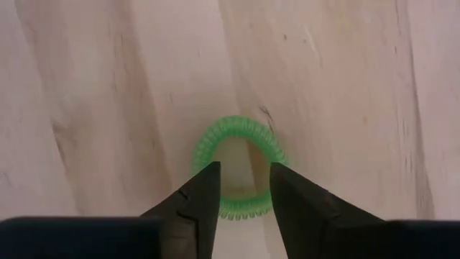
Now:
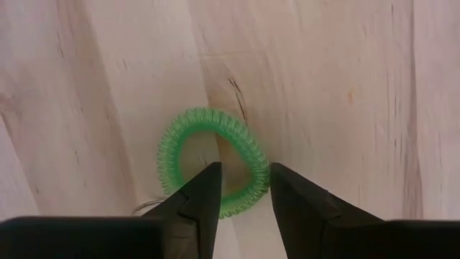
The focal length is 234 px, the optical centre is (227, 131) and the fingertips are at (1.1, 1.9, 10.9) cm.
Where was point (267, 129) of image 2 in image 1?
[294, 148]
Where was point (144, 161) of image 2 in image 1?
[183, 175]
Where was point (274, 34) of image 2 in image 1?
[299, 72]
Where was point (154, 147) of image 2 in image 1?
[190, 158]
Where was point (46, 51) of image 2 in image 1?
[102, 88]
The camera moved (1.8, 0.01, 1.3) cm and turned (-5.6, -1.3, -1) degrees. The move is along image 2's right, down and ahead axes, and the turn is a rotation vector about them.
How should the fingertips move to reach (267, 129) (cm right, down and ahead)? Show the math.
Same point in image 1: (294, 148)
Lens distortion: small
Without the rotation = (294, 148) rotated by (5.6, 1.3, 1) degrees = (299, 126)
Disparity in x = 299 - 267 = 32 px
Pixels from centre = 299 - 227 = 72 px
Depth = (focal length · move right - pixels from centre · move ahead) / disparity = (234 · 1.8 - 72 · 1.3) / 32 = (421.2 - 93.6) / 32 = 327.6 / 32 = 10.2 cm
Right of the camera = (x - centre x) · depth / focal length = (267 - 227) · 10.2 / 234 = 1.7 cm
Down from the camera = (y - centre y) · depth / focal length = (129 - 131) · 10.2 / 234 = -0.1 cm
Offset = (right, down, depth) - fingertips = (1.7, -0.1, 10.2) - (1.1, 1.9, 10.9) = (0.6, -2.0, -0.7) cm
Would closing now pinch that exact spot? no
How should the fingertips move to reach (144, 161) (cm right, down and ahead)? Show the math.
Same point in image 1: (183, 175)
Lens distortion: small
Without the rotation = (183, 175) rotated by (5.6, 1.3, 1) degrees = (188, 151)
Disparity in x = 188 - 144 = 44 px
Pixels from centre = 188 - 227 = -39 px
Depth = (focal length · move right - pixels from centre · move ahead) / disparity = (234 · 1.8 - (-39) · 1.3) / 44 = (421.2 - (-50.7)) / 44 = 471.9 / 44 = 10.7 cm
Right of the camera = (x - centre x) · depth / focal length = (144 - 227) · 10.7 / 234 = -3.8 cm
Down from the camera = (y - centre y) · depth / focal length = (161 - 131) · 10.7 / 234 = 1.4 cm
Offset = (right, down, depth) - fingertips = (-3.8, 1.4, 10.7) - (1.1, 1.9, 10.9) = (-4.9, -0.5, -0.2) cm
Would closing now pinch that exact spot? maybe
